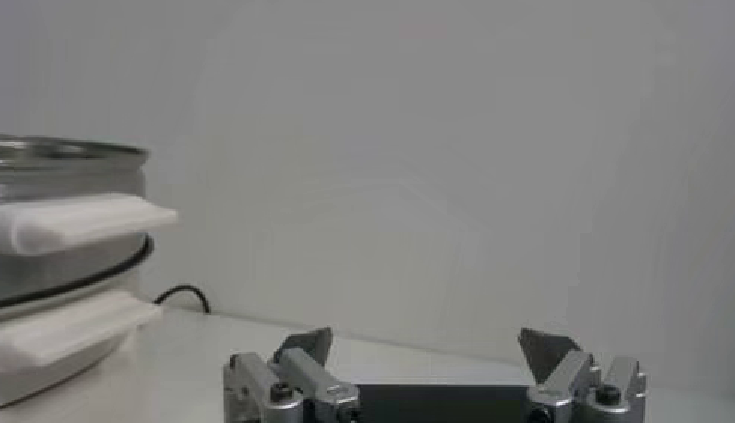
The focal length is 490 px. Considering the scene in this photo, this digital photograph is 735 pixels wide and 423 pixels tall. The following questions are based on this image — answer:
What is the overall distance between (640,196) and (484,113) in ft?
0.596

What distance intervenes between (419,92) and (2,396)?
17.02 inches

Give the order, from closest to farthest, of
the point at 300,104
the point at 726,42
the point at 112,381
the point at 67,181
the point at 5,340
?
the point at 5,340, the point at 67,181, the point at 112,381, the point at 726,42, the point at 300,104

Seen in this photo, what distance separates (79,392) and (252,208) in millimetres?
337

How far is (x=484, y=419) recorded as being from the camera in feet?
0.479

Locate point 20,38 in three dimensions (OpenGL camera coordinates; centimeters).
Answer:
(-47.0, 23.5, -70.7)

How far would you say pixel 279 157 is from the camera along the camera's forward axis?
0.604 m

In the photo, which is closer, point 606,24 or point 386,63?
point 606,24

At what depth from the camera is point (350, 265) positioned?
59.2 centimetres

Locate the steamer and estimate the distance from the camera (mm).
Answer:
[21,228], 243 mm

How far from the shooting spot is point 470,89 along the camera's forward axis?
52.2 centimetres

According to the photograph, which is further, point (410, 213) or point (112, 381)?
point (410, 213)

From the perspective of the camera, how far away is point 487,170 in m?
0.526

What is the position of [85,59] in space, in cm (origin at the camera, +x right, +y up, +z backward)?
(-37.0, 20.0, -67.8)

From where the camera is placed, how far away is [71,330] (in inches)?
10.50

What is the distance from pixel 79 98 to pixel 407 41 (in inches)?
17.88

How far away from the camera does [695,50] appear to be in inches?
17.72

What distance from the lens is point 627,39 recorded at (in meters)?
0.467
